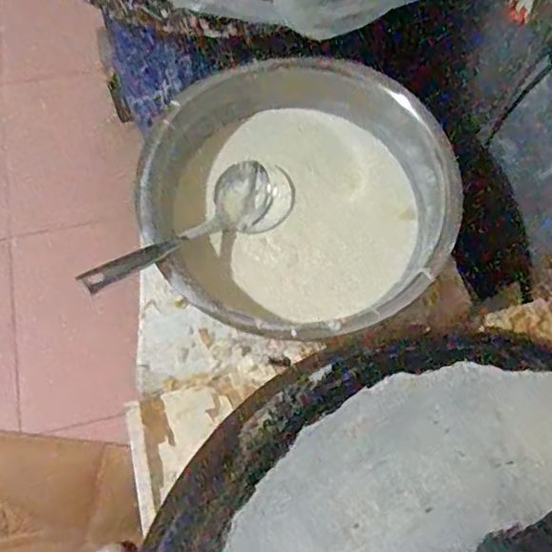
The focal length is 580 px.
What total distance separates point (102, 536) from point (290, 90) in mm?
891

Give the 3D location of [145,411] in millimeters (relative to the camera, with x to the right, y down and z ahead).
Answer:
(-163, 168, 736)

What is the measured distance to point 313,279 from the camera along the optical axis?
0.775 m

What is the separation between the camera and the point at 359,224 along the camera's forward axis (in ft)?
2.581

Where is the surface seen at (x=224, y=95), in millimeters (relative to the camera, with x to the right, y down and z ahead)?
(-71, -253, 796)

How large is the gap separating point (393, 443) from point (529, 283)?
474 millimetres

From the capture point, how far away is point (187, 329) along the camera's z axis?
76.9 cm

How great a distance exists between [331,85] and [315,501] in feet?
1.851

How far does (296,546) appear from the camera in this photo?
43.7 cm

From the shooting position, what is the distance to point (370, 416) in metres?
0.470

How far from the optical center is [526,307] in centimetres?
81.9

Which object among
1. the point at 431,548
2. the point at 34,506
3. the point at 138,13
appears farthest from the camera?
the point at 34,506

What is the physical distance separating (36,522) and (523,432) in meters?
0.990

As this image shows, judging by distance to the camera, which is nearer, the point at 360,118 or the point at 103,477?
the point at 360,118

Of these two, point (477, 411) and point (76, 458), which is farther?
point (76, 458)

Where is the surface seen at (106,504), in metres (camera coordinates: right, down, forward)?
(-0.325, 0.438, 1.141)

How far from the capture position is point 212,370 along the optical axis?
75.3 cm

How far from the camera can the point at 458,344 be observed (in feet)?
1.650

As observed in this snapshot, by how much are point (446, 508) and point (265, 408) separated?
0.158m

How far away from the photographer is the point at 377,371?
48.7 cm

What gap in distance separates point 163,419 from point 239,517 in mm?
311

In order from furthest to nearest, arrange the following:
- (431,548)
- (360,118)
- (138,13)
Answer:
(360,118) → (138,13) → (431,548)

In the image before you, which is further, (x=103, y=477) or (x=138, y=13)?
(x=103, y=477)
